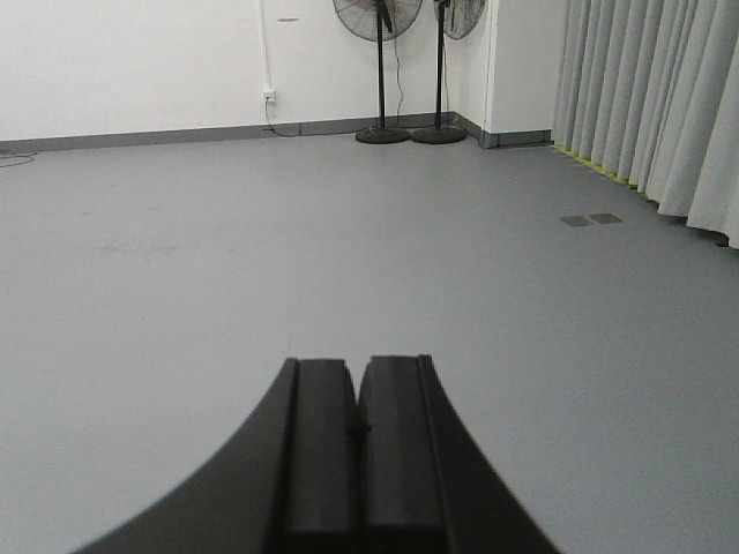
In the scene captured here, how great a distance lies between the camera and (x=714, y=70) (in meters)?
2.17

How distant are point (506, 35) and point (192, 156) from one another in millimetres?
2130

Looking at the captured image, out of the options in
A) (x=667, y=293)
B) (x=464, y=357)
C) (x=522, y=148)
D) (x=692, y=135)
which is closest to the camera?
(x=464, y=357)

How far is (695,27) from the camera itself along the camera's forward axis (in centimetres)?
223.8

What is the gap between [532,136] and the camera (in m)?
3.69

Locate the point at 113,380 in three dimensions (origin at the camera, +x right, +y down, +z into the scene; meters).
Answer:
(-0.685, 0.364, 1.621)

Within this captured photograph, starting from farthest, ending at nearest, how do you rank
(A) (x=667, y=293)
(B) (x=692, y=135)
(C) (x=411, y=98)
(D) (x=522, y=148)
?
(C) (x=411, y=98) → (D) (x=522, y=148) → (B) (x=692, y=135) → (A) (x=667, y=293)

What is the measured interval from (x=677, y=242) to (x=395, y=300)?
120.0 cm

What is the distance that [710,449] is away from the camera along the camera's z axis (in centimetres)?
129.0

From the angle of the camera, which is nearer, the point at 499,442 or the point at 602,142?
the point at 499,442

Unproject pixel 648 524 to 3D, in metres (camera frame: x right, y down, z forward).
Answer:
(0.573, 0.537, 1.126)

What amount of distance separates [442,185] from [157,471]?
2.17m

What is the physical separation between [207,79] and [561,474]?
3549 mm

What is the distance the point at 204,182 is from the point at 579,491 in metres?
2.61

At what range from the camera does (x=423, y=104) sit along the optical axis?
4.19 metres

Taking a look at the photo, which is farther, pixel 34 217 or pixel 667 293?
pixel 34 217

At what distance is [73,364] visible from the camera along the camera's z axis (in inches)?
67.00

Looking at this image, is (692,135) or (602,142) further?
(602,142)

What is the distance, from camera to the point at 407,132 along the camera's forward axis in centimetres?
405.9

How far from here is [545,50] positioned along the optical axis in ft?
11.37

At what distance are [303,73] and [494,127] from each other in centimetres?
140.4

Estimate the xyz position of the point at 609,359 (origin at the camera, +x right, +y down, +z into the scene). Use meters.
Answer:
(0.708, 0.303, 1.606)

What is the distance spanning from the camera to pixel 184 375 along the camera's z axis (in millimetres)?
1624
